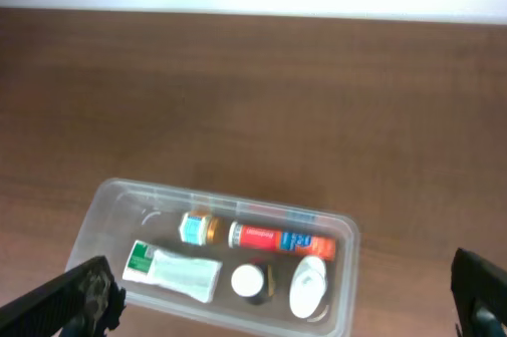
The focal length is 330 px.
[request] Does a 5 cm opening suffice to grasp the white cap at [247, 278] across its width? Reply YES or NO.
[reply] YES
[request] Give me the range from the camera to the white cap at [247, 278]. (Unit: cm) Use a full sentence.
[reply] The z-distance from the camera to the white cap at [247, 278] is 33.8 cm.
